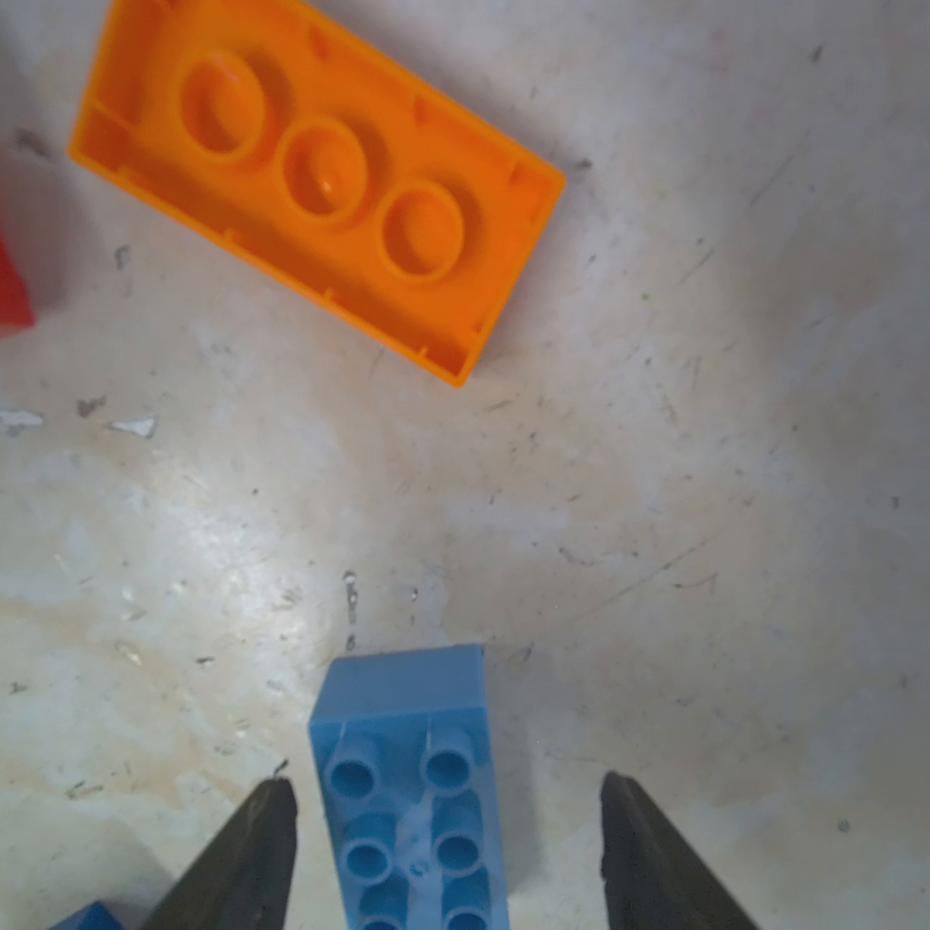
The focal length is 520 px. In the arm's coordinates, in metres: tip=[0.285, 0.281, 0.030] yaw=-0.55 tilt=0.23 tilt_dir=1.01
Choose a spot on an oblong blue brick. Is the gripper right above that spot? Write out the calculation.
Oblong blue brick: at (408, 790)
Where the gripper would land: (454, 790)
Gap right in the picture ≈ -0.008 m
Gap up in the picture ≈ 0.002 m
Picture right, in the arm's axes = (cos(yaw), sin(yaw)) = (cos(-0.55), sin(-0.55)) = (0.853, -0.523)
Picture up, in the arm's axes = (-sin(yaw), cos(yaw)) = (0.523, 0.853)
Move = gap right × picture right + gap up × picture up = -0.008 × (0.853, -0.523) + 0.002 × (0.523, 0.853) = (-0.006, 0.006) m
Target = tip + move = (0.285, 0.281) + (-0.006, 0.006) = (0.279, 0.287) m
Distance to move = √((-0.006)² + 0.006²) = 0.008 m
Lined up (within 0.02 m)? 0.008 < 0.02, so yes
